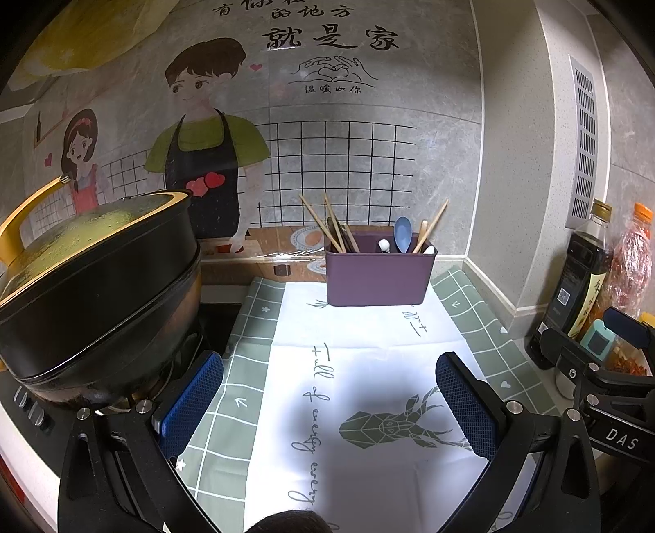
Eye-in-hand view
Give the pixel coordinates of a blue spoon. It may not be in the frame, in which case answer "NOT_FOUND". [402, 234]
Give the pixel coordinates of a purple plastic holder. It may not be in the frame, in which case answer "NOT_FOUND". [379, 279]
